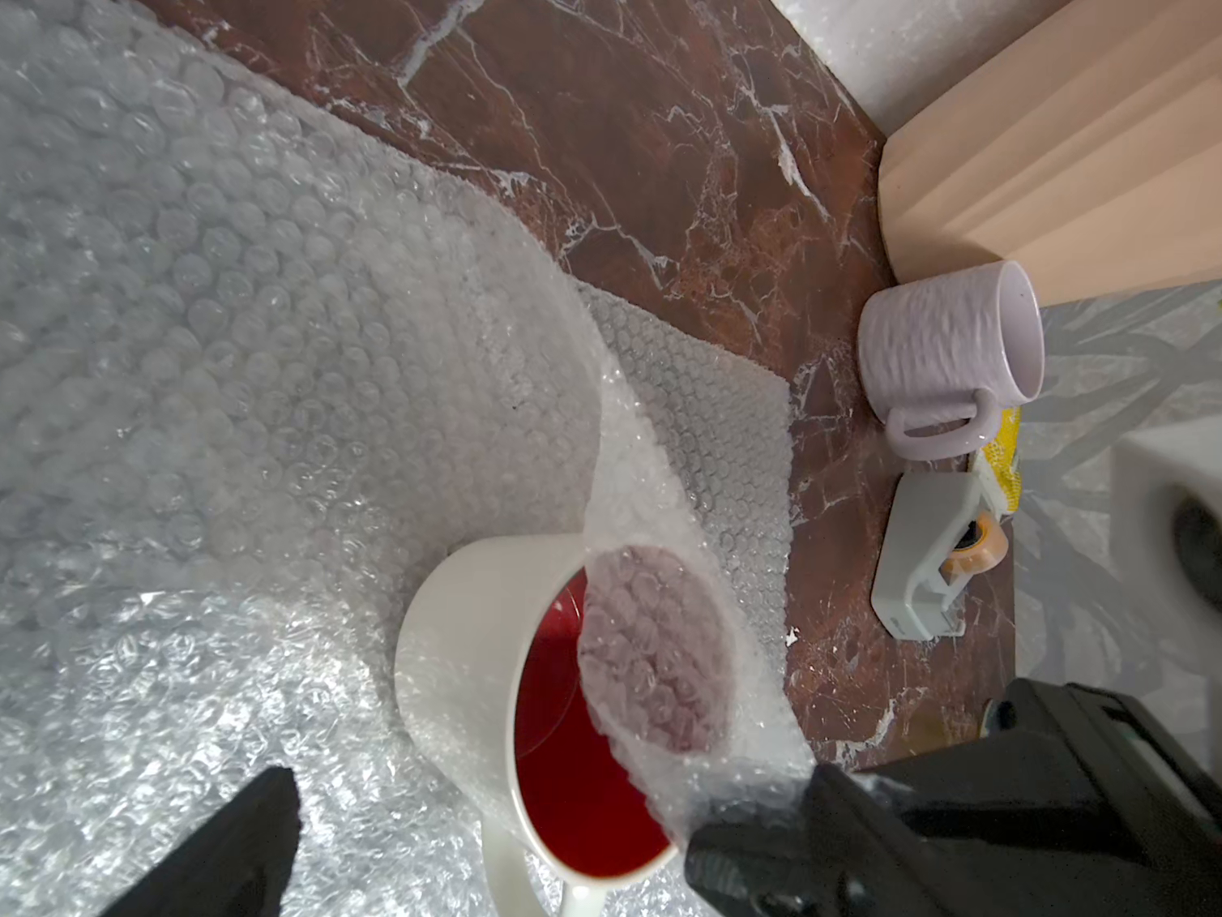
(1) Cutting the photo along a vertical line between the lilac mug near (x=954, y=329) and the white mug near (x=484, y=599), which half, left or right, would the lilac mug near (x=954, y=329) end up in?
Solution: Right
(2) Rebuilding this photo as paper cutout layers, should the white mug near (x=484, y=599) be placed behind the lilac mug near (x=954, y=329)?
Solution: No
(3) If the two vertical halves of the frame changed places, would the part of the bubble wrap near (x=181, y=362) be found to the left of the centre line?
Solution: No
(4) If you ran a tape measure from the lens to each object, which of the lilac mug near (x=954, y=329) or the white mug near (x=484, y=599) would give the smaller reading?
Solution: The white mug
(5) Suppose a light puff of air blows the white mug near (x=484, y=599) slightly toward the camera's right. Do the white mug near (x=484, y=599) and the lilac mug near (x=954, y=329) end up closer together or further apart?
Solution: Closer together
